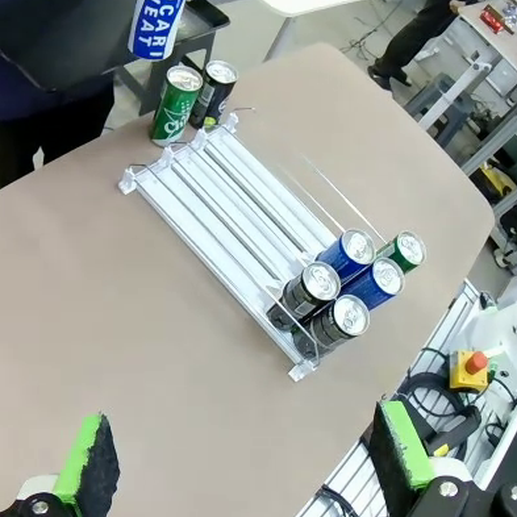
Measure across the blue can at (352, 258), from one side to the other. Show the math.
Actual size ≈ 4.8 cm
Edge pixels: (337, 241), (362, 270)
Apparent size = √((362 - 337)² + (270 - 241)²) = 38 px
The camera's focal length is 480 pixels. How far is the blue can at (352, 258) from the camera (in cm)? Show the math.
Distance = focal length · actual size / apparent size = 480 · 4.8 / 38 = 60.6 cm
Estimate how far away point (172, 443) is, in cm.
55.8
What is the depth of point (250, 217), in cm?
72.4
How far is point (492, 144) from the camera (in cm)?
185.9
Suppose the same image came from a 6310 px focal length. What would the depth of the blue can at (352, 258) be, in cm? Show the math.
Distance = focal length · actual size / apparent size = 6310 · 4.8 / 38 = 797.1 cm
